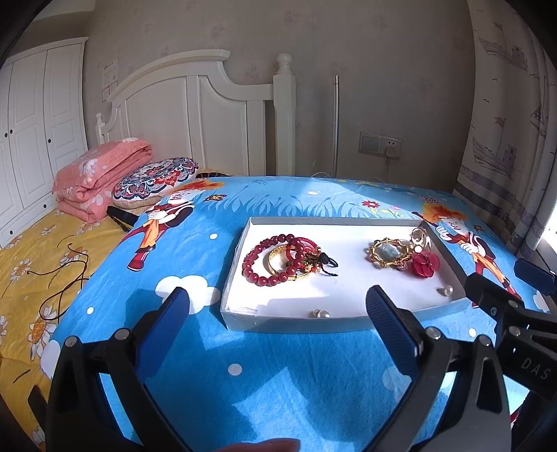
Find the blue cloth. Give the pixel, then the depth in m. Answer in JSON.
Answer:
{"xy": [278, 382], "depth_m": 0.151}

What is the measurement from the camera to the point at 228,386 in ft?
0.481

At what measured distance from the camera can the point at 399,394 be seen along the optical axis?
0.125 meters

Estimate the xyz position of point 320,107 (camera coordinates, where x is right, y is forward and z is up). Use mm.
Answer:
(173, 753, 489)

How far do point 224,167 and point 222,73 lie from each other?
0.452 meters

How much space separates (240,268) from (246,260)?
0.59 inches

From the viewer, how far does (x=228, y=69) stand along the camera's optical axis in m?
0.760

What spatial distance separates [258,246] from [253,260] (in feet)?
0.084

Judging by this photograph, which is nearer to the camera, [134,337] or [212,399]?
[134,337]

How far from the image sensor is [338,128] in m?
0.702

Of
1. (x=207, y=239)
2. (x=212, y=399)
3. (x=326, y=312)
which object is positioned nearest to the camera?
(x=212, y=399)

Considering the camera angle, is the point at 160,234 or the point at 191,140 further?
the point at 191,140

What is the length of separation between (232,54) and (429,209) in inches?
38.62

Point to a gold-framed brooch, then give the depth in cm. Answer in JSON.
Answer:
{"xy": [388, 251], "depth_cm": 27.3}

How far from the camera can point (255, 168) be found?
0.937m

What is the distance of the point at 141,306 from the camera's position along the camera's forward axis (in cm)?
21.4

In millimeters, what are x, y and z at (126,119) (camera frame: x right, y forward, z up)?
(-988, 1007, 718)

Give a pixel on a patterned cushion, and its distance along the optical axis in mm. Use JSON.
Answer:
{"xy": [156, 177], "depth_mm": 654}

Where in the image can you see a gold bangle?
(288, 259)

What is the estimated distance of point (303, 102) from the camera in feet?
2.505

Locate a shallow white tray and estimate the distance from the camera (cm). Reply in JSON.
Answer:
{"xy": [240, 323], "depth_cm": 18.6}

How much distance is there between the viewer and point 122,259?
28.6 centimetres

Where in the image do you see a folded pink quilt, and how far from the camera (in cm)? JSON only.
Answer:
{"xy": [101, 173], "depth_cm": 74.2}
